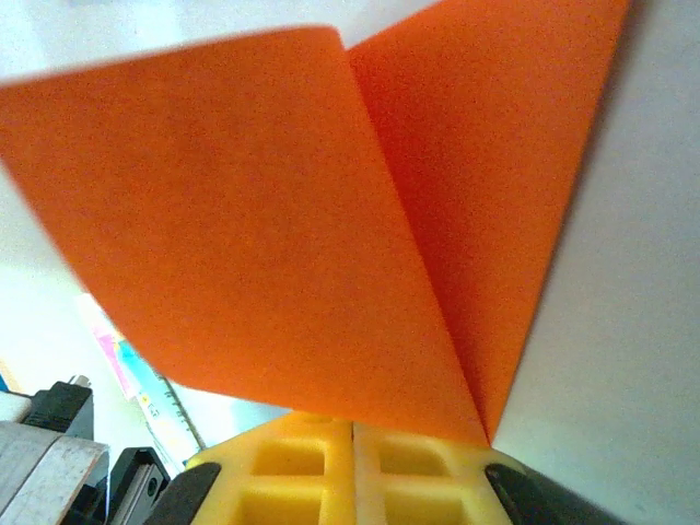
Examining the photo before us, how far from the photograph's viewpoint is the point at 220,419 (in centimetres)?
22.6

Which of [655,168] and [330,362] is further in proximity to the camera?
[330,362]

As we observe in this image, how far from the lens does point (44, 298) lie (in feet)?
1.87

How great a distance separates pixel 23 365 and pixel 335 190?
0.67 metres

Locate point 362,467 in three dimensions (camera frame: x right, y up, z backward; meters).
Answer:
(0.002, -0.030, -0.063)

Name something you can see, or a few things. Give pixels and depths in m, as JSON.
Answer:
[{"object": "paper", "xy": [273, 219], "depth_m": 0.063}]

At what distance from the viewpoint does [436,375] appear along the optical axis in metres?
0.07

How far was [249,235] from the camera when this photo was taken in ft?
0.21

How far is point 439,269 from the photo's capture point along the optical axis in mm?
64

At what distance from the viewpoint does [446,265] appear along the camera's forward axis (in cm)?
6.3

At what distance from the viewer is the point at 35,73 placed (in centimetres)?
25.5

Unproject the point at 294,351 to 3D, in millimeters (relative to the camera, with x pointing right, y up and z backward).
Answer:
(-9, -15, -72)

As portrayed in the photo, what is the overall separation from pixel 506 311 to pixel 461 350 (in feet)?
0.04

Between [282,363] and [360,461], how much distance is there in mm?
20

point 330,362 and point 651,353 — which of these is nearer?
point 651,353

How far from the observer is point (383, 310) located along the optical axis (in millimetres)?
68

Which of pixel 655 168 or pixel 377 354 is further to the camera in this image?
pixel 377 354

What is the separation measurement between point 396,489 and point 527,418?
0.02 metres
